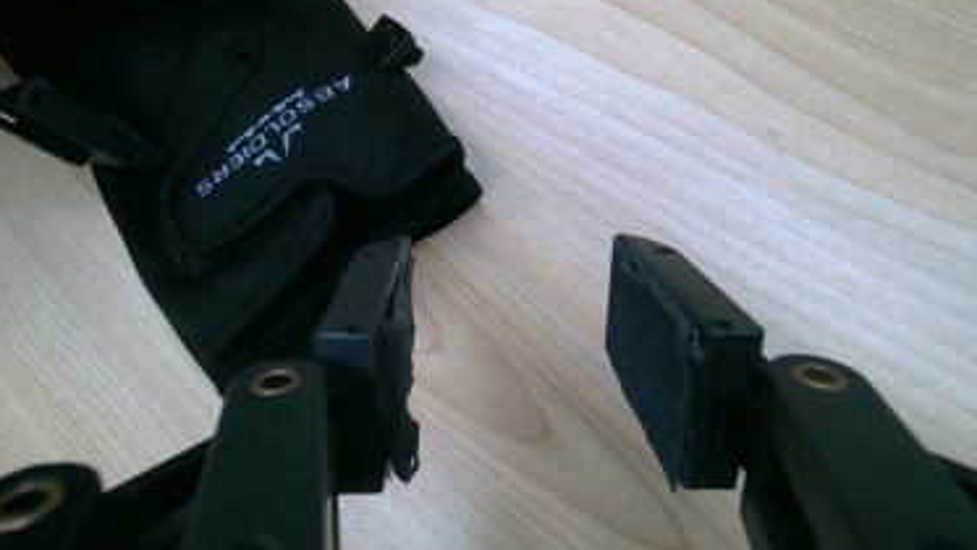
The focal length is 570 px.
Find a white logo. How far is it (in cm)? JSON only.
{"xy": [268, 137], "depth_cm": 14.6}
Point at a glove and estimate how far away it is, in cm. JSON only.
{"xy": [179, 24], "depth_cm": 17.9}
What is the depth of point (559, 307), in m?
0.153
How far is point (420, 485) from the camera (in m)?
0.145
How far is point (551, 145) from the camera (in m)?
0.168
